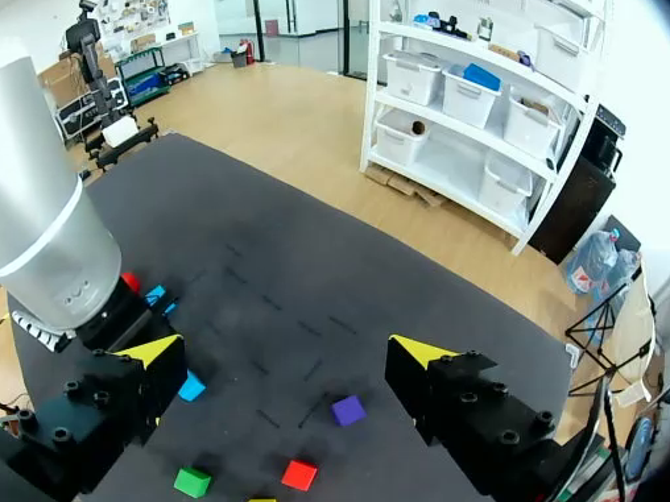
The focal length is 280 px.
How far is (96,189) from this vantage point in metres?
0.53

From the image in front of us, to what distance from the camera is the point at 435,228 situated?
4.855 ft

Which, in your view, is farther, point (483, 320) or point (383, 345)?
point (483, 320)

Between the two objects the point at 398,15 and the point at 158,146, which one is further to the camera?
the point at 398,15

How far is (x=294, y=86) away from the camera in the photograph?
265.7 centimetres

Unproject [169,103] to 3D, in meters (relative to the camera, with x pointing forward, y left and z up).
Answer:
(2.468, 1.852, 1.720)

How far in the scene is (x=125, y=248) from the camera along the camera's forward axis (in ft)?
1.40

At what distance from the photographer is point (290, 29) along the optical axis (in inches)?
107.95

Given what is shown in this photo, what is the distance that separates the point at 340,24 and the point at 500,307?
3351 mm

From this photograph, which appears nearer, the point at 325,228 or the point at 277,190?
the point at 325,228

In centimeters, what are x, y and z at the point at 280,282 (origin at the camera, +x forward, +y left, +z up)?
(41.3, 8.2, -4.8)

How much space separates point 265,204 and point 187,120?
2.37 metres

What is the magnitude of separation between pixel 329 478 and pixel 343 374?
5.55 inches

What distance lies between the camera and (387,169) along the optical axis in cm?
170.7

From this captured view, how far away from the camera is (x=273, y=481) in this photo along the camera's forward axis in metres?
0.24

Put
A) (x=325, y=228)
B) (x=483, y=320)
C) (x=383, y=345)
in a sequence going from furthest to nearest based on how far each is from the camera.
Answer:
(x=325, y=228) → (x=483, y=320) → (x=383, y=345)

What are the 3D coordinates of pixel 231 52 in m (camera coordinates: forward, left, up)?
(3.052, 1.381, 2.876)

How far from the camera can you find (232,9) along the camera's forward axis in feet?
8.87

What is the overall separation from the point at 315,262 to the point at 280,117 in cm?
212.8

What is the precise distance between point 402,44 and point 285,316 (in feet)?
5.83

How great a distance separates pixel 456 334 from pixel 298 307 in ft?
0.78

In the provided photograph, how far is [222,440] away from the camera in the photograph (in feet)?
0.87

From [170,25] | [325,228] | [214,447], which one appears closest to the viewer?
[214,447]
